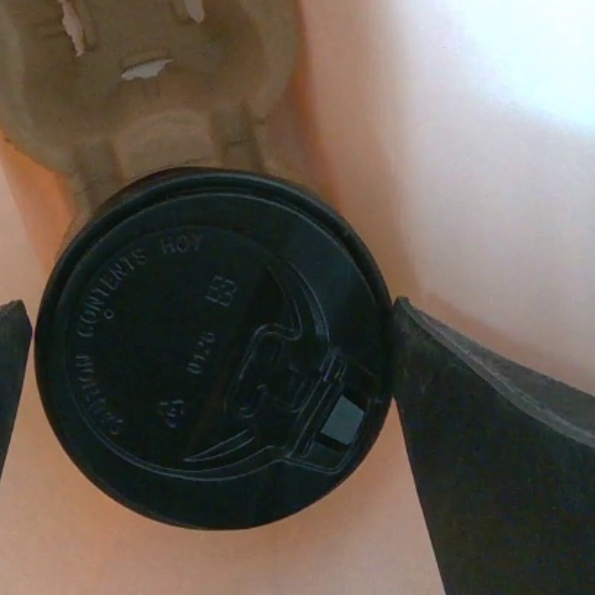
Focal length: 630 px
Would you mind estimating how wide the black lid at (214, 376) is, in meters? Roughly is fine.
approx. 0.08 meters
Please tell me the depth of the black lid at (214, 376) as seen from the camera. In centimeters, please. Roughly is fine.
approx. 14 centimeters
